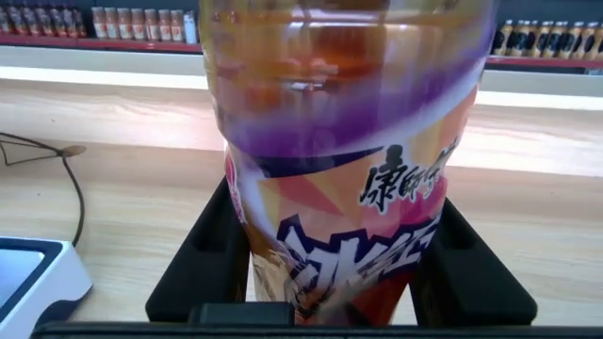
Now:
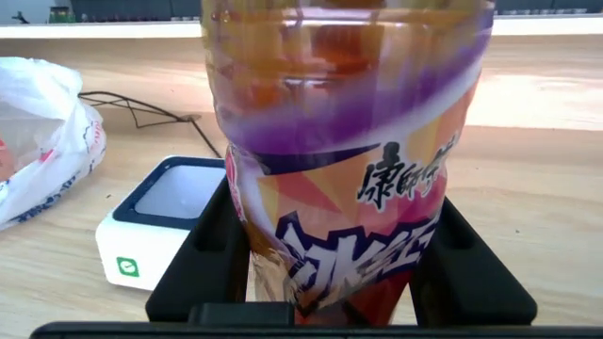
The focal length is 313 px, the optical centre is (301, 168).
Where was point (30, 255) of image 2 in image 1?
out of view
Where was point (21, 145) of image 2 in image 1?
out of view
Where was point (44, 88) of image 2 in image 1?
out of view
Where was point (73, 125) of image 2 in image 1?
out of view
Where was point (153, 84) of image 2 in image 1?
[31, 113]
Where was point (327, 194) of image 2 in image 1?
moved
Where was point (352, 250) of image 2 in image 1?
moved
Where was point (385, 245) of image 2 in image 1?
on the gripper
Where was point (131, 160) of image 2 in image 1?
out of view
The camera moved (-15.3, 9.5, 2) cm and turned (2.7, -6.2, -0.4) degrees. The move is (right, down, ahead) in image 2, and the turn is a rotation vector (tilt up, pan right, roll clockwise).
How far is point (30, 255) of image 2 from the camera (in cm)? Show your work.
In image 1: out of view, so can't triangulate
Depth ≈ 29.7 cm
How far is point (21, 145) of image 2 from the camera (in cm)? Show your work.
In image 1: out of view, so can't triangulate
Depth ≈ 45.5 cm
